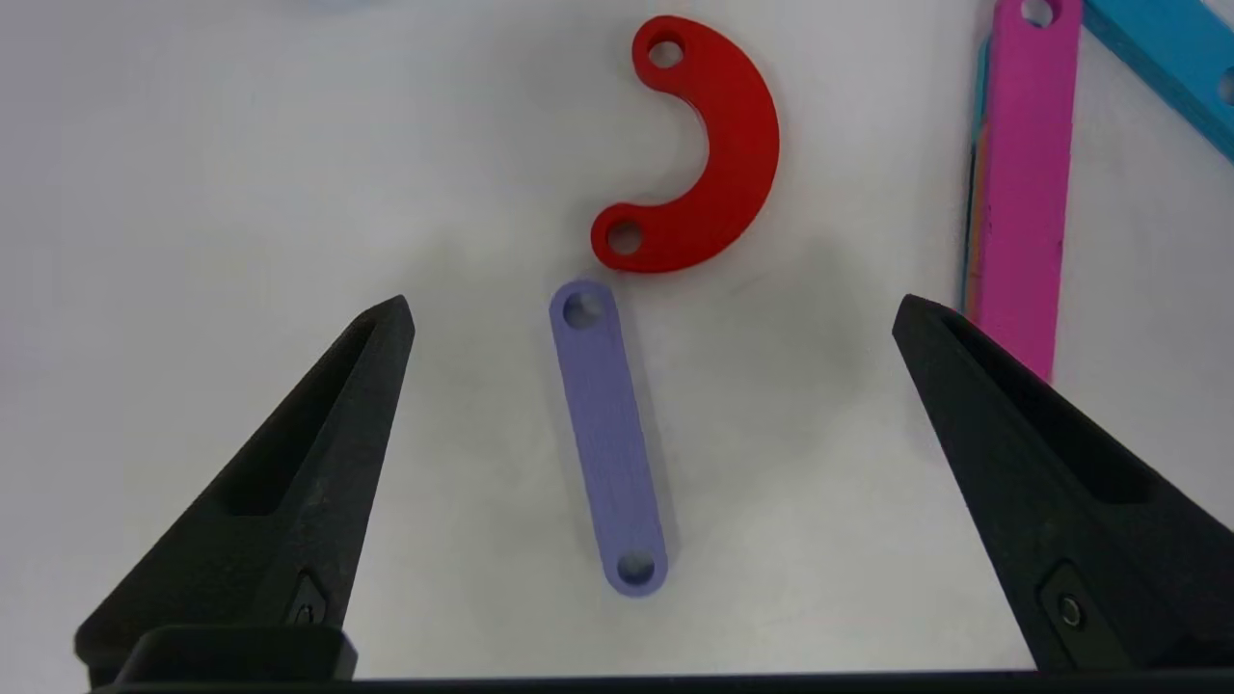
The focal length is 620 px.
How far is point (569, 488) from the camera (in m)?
0.176
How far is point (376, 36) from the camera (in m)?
0.177
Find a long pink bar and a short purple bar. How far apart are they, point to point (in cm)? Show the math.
Long pink bar: at (1018, 182), depth: about 15.7 cm
Short purple bar: at (607, 442), depth: about 16.8 cm
Offset in the image plane: about 12.4 cm
Depth offset = 16.8 - 15.7 = 1.1 cm
Total distance = sqrt(offset in the image plane^2 + depth offset^2) = sqrt(12.4^2 + 1.1^2) = 12.4 cm
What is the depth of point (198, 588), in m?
0.065
